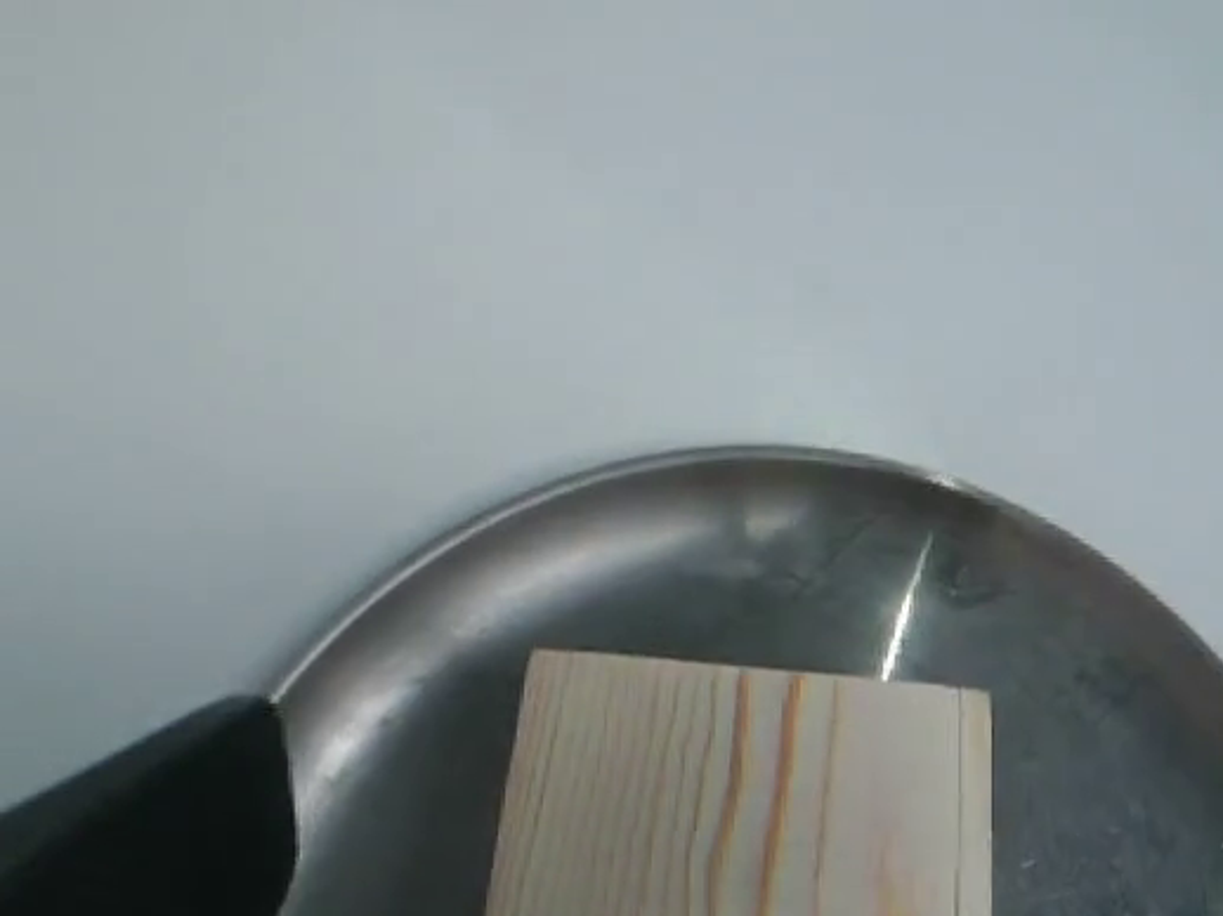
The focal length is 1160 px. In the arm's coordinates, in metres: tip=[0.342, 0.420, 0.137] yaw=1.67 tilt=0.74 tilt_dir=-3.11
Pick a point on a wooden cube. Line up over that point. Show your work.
Wooden cube: pixel (747, 782)
Where the gripper would land: (728, 890)
Error right in the image ≈ 0.003 m
Error up in the image ≈ 0.016 m
Image right, in the arm's axes = (cos(yaw), sin(yaw)) = (cos(1.67), sin(1.67)) = (-0.099, 0.995)
Image up, in the arm's axes = (-sin(yaw), cos(yaw)) = (-0.995, -0.099)
Move = error right × image right + error up × image up = 0.003 × (-0.099, 0.995) + 0.016 × (-0.995, -0.099) = (-0.016, 0.001) m
Target = tip + move = (0.342, 0.420) + (-0.016, 0.001) = (0.326, 0.421) m
Distance to move = √((-0.016)² + 0.001²) = 0.016 m
Lined up before the move (within 0.02 m)? 0.016 < 0.02, so yes
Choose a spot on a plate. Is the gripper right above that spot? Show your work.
Plate: pixel (709, 511)
Where the gripper would land: (728, 890)
Error right in the image ≈ 0.000 m
Error up in the image ≈ 0.097 m
Image right, in the arm's axes = (cos(yaw), sin(yaw)) = (cos(1.67), sin(1.67)) = (-0.099, 0.995)
Image up, in the arm's axes = (-sin(yaw), cos(yaw)) = (-0.995, -0.099)
Move = error right × image right + error up × image up = 0.000 × (-0.099, 0.995) + 0.097 × (-0.995, -0.099) = (-0.097, -0.010) m
Target = tip + move = (0.342, 0.420) + (-0.097, -0.010) = (0.245, 0.410) m
Distance to move = √((-0.097)² + (-0.010)²) = 0.098 m
Lined up (within 0.02 m)? 0.098 ≥ 0.02, so no
